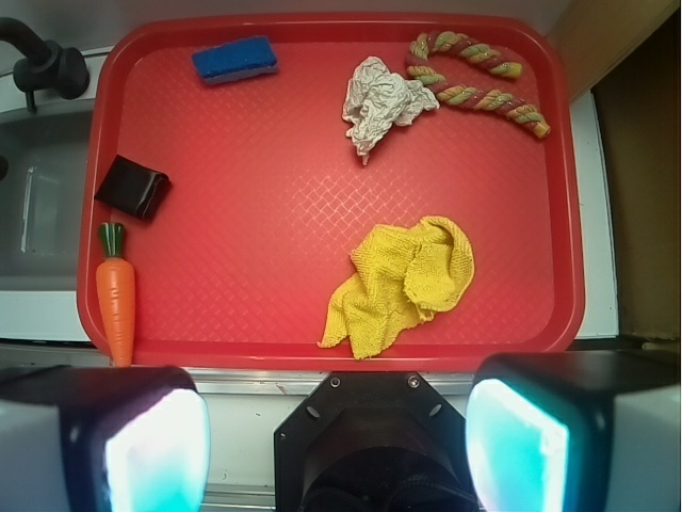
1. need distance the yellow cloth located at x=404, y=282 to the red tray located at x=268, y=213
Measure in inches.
4.8
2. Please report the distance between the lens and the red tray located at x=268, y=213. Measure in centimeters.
28.7
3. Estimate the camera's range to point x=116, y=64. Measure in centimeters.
29.5
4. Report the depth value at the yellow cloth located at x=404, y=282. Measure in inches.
10.1
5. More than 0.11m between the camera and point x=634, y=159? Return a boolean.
True
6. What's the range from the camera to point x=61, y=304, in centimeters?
29.5
